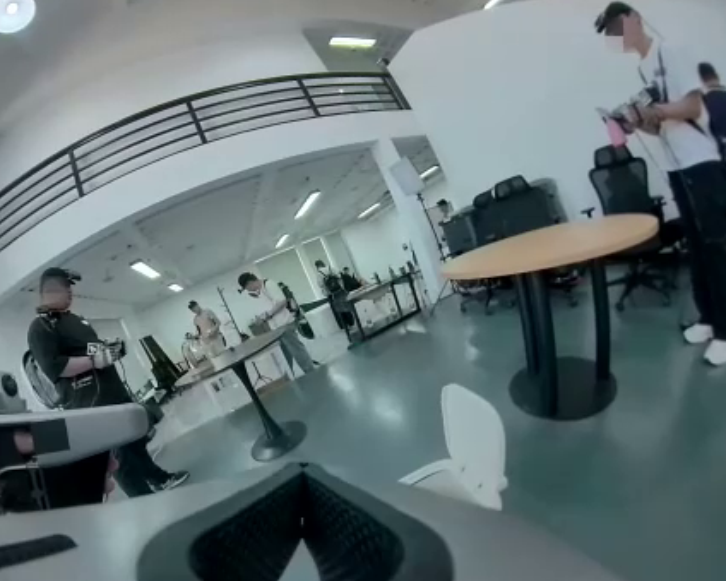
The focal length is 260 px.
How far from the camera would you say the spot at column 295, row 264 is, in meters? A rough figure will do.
5.63 meters
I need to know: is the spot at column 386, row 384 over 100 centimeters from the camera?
Yes
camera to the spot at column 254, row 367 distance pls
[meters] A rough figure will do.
3.58 meters
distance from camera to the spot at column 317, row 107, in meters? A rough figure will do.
3.24 meters
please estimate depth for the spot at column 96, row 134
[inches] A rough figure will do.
71 inches
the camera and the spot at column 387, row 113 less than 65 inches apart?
No
